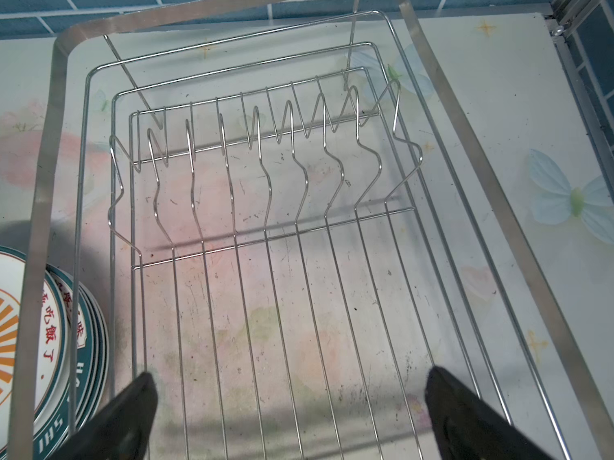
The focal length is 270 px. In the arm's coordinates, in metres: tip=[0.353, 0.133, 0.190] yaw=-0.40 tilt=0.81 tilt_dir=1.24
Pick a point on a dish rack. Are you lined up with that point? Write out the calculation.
Dish rack: at (291, 301)
Where the gripper would land if it went straight down: (297, 351)
Gap right in the image ≈ -0.006 m
Gap up in the image ≈ 0.042 m
Image right, in the arm's axes = (cos(yaw), sin(yaw)) = (cos(-0.40), sin(-0.40)) = (0.921, -0.389)
Image up, in the arm's axes = (-sin(yaw), cos(yaw)) = (0.389, 0.921)
Move = gap right · image right + gap up · image up = -0.006 · (0.921, -0.389) + 0.042 · (0.389, 0.921) = (0.011, 0.041) m
Target = tip + move = (0.353, 0.133) + (0.011, 0.041) = (0.364, 0.174) m
Distance to move = √(0.011² + 0.041²) = 0.042 m
Lined up (within 0.02 m)? 0.042 ≥ 0.02, so no
